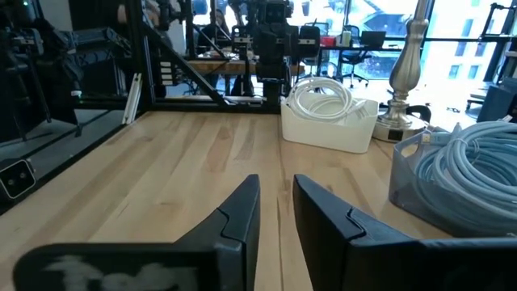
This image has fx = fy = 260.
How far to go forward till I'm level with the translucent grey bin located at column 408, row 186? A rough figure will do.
212 millimeters.
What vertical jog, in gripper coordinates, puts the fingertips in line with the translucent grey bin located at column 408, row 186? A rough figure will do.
120 millimeters down.
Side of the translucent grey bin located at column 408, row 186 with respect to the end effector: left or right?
Right.
